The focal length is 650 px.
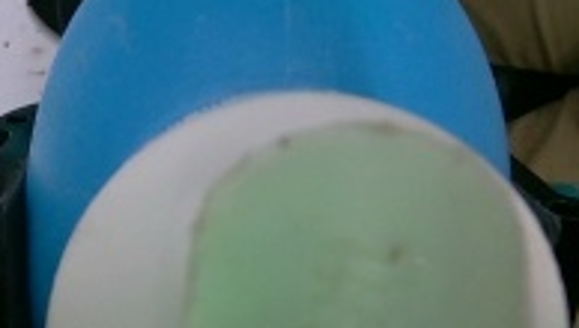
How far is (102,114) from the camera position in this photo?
0.08 m

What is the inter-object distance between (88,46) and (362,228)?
44 mm

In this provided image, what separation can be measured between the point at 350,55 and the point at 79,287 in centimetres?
4.1

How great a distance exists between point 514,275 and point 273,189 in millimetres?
25

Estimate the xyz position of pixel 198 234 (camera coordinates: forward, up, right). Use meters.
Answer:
(0.060, -0.007, -0.009)

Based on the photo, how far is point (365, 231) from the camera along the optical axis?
0.06 m

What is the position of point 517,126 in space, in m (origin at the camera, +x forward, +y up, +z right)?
(0.474, 0.026, 0.153)

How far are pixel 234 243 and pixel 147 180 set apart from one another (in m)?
0.01

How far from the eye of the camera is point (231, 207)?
0.06 meters

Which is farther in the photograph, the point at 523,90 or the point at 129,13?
the point at 523,90

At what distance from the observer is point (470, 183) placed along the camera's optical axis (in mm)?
66

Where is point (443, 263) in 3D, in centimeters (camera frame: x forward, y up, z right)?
(6.4, -0.9, 1.4)

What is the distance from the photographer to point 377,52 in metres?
0.08

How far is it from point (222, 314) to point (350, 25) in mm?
39

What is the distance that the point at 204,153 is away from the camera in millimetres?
63

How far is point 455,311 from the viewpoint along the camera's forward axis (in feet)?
0.21

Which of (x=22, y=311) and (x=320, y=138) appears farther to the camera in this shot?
(x=22, y=311)

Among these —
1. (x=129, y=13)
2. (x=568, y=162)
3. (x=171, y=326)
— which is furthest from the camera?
(x=568, y=162)

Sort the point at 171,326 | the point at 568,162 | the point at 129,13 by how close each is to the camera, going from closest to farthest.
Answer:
the point at 171,326
the point at 129,13
the point at 568,162

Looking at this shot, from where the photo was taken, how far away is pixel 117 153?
0.248ft

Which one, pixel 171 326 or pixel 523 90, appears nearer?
pixel 171 326

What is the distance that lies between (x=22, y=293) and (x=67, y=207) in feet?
0.05

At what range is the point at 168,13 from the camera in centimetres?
8.0
